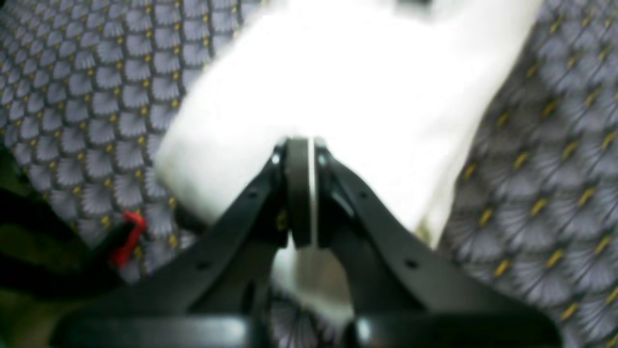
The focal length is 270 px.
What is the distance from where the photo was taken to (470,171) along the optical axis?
16.1 cm

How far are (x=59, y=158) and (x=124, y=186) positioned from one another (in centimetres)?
7.3

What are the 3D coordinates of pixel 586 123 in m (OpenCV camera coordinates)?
(0.167, -0.030, 0.157)

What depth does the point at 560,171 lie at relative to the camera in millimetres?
153

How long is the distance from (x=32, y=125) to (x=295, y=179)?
0.927ft

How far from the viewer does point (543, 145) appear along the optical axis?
15.8cm

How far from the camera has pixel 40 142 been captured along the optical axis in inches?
8.84

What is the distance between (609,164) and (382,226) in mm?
174

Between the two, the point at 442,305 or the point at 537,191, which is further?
the point at 537,191

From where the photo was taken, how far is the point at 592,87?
0.162m

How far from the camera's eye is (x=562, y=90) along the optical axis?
164mm

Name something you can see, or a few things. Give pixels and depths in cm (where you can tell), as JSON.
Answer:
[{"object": "blurred white T-shirt", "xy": [367, 96]}, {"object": "red clamp", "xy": [132, 239], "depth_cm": 18.2}]

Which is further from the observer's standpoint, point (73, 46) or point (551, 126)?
point (73, 46)

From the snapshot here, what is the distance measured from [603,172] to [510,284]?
3.37 inches

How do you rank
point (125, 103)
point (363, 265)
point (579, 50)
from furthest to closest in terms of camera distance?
point (125, 103)
point (579, 50)
point (363, 265)

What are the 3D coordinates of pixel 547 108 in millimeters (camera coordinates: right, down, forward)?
(148, -41, 163)

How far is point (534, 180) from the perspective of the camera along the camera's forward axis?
0.154m

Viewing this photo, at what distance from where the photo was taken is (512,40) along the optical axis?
163 millimetres
